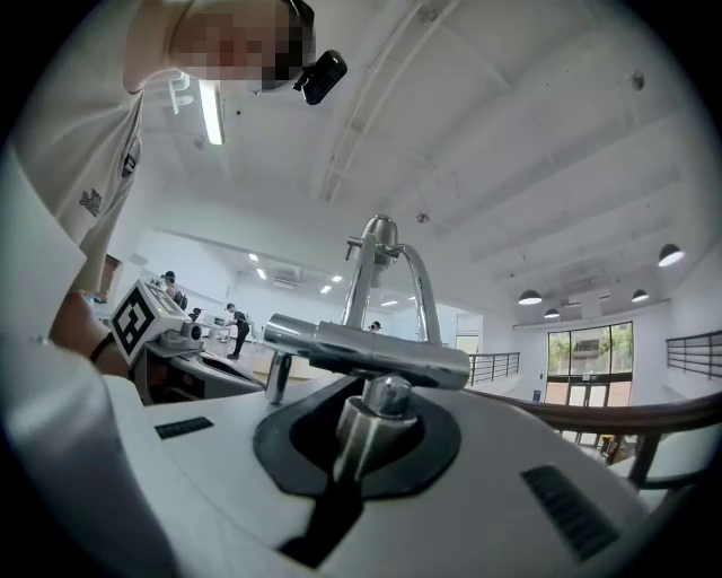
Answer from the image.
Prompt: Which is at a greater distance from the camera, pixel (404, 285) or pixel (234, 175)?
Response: pixel (404, 285)

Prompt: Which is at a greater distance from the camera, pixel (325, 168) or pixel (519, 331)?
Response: pixel (519, 331)

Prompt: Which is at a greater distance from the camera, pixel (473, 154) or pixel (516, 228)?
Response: pixel (516, 228)

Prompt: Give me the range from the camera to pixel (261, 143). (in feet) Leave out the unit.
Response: 6.1

